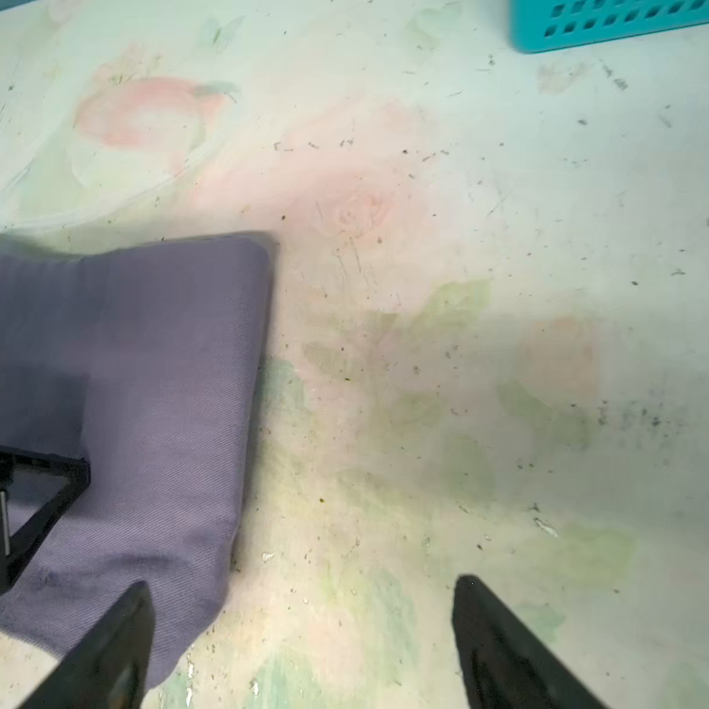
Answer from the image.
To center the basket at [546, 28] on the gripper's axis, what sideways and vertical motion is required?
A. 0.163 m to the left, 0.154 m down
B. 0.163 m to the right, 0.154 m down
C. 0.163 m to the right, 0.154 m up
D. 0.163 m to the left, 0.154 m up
C. 0.163 m to the right, 0.154 m up
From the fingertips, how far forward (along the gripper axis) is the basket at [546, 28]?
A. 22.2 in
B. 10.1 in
B. 10.1 in
